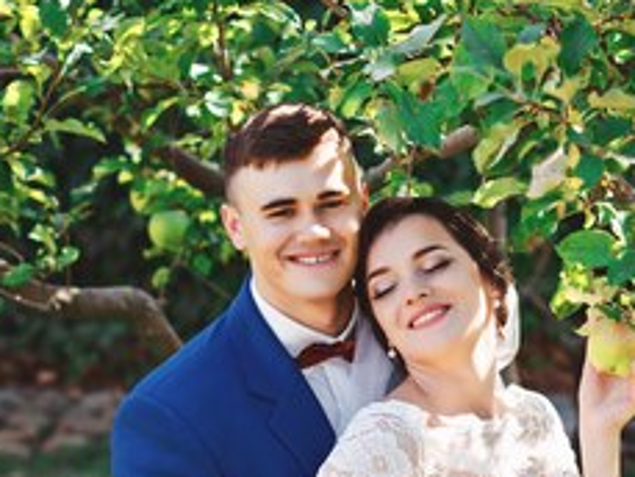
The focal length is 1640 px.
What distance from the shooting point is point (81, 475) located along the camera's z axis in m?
7.09

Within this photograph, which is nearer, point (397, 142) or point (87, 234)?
point (397, 142)

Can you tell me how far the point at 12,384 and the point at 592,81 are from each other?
20.7 feet

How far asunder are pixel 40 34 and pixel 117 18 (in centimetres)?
19

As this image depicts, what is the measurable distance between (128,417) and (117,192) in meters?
5.35

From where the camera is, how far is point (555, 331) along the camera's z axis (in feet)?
25.0

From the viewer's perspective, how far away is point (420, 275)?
2516mm

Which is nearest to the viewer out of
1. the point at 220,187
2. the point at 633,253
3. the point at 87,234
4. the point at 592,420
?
the point at 633,253

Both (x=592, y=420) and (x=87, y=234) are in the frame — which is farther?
(x=87, y=234)

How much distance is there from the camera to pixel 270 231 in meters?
2.62

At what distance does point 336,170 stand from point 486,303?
32 centimetres

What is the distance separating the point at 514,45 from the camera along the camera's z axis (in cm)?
201

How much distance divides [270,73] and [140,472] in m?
0.94

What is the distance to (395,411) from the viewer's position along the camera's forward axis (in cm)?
242

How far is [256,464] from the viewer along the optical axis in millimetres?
2533

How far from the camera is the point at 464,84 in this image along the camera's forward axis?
1933 mm

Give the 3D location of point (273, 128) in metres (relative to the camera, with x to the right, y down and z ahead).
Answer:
(-0.07, -0.17, 2.63)

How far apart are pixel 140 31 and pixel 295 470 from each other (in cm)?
100

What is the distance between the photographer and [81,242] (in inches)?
310

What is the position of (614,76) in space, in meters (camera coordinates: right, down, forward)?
(0.37, -0.20, 2.06)

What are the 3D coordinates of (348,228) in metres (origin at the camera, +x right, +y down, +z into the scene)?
(0.05, -0.02, 2.65)

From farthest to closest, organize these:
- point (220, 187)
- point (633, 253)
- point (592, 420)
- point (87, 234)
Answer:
1. point (87, 234)
2. point (220, 187)
3. point (592, 420)
4. point (633, 253)

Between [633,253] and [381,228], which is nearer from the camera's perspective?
[633,253]
